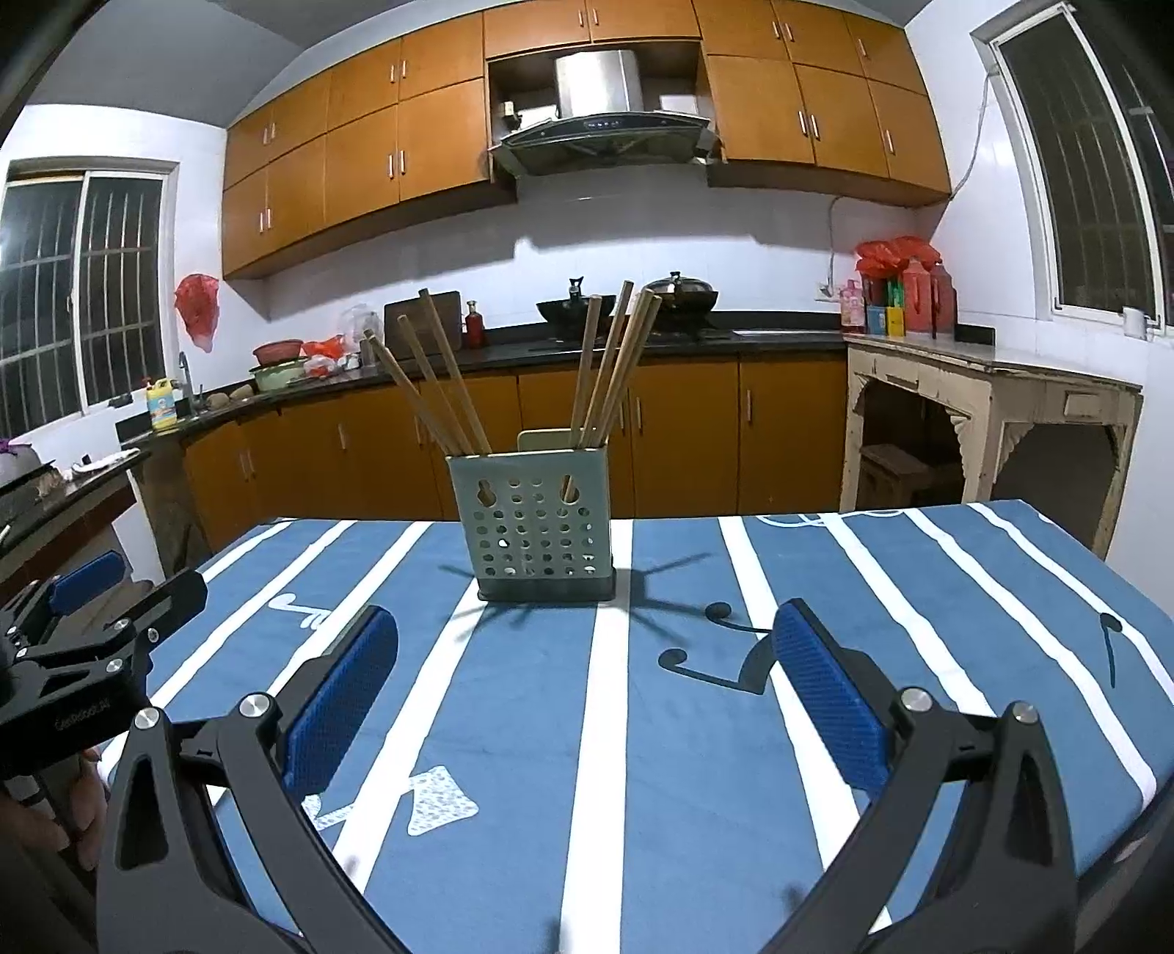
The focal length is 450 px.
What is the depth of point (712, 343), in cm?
144.4
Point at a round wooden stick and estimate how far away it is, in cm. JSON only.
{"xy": [438, 435], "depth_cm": 34.8}
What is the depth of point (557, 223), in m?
1.833
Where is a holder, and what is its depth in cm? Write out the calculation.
Pixel: (536, 544)
Edges: (525, 431), (536, 602)
Size in pixels = sqrt((536 - 525)**2 + (602 - 431)**2) = 171 px
Real size ~ 15.7 cm
Depth = focal length * real size / size in pixels = 450 * 15.7 / 171 = 41.3 cm
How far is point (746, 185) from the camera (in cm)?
163.7
